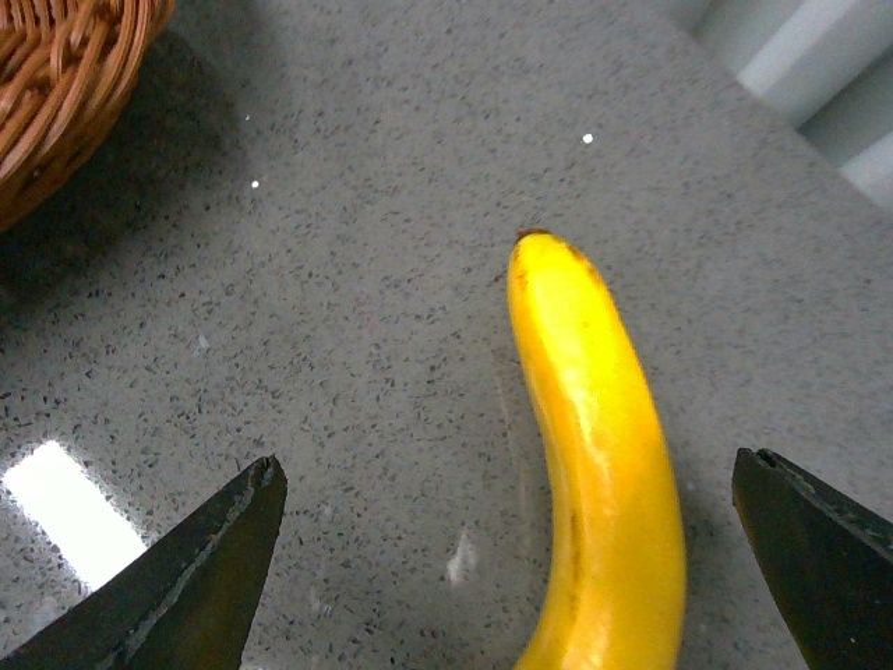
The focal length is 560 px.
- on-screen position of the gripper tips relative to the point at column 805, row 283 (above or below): Below
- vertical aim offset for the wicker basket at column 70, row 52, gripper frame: 6.3 centimetres up
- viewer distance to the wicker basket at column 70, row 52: 15.7 centimetres
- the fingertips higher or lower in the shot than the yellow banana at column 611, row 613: Higher
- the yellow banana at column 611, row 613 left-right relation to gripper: Right
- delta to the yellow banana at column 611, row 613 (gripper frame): 3.8 centimetres right, then 7.3 centimetres down, then 1.9 centimetres forward
